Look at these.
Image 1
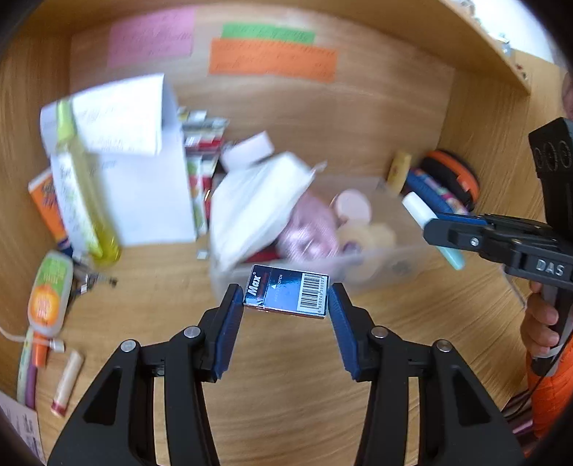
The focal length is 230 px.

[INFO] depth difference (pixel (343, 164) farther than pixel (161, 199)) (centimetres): 19
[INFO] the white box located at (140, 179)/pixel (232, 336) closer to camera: pixel (232, 336)
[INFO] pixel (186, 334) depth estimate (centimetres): 7
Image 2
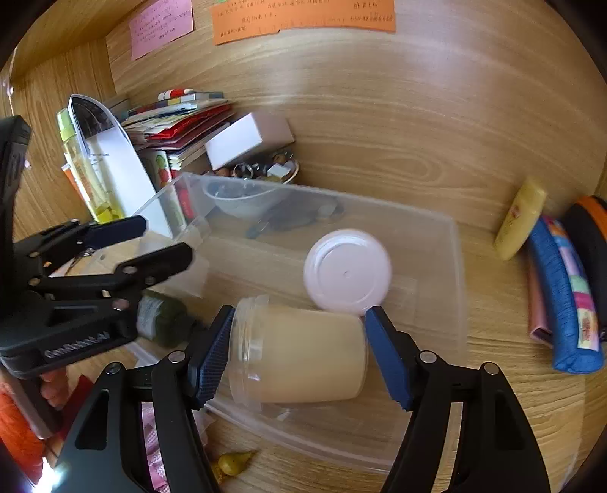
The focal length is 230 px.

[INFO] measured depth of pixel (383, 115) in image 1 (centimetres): 38
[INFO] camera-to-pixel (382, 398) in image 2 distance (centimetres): 13
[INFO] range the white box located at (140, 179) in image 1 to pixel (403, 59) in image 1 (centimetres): 50
